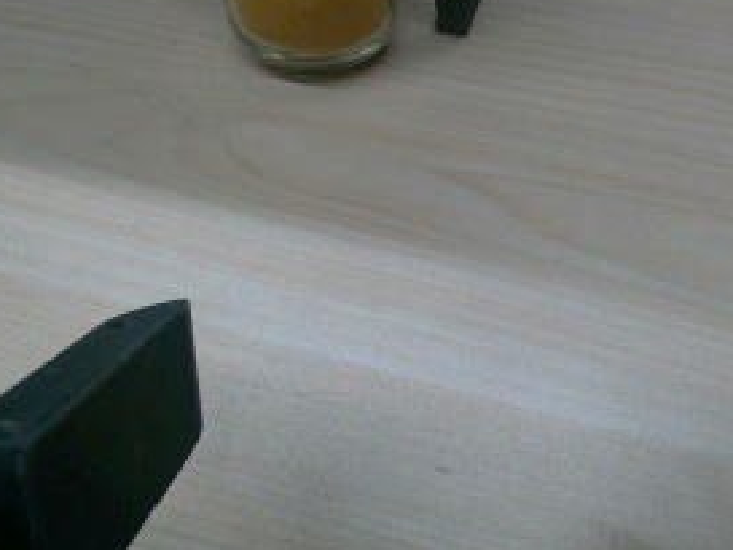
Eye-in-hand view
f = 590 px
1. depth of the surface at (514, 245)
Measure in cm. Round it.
About 20 centimetres
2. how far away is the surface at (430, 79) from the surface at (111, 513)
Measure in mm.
About 236 millimetres
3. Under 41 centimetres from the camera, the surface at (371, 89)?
Yes
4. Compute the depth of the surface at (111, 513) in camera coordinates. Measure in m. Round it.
About 0.07 metres
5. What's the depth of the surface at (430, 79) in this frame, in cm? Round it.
About 27 centimetres
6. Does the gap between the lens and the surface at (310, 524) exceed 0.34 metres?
No
